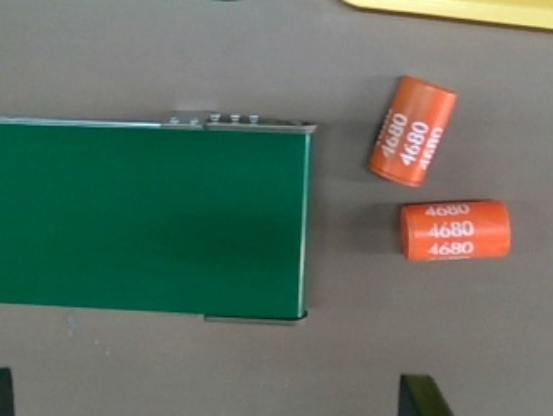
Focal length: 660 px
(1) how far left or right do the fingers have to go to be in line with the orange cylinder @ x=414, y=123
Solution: The horizontal offset in the image from the tool tip to the orange cylinder @ x=414, y=123 is 14.0 centimeters to the right.
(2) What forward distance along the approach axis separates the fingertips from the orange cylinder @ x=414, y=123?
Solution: The approach-axis offset between the TCP and the orange cylinder @ x=414, y=123 is 36.0 centimeters.
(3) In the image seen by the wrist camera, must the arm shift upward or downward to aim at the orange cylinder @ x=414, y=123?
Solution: To be aimed dead at the orange cylinder @ x=414, y=123, I should move in my camera view up.
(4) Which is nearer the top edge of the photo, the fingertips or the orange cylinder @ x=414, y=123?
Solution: The orange cylinder @ x=414, y=123 is nearer the top of the photo than the fingertips.
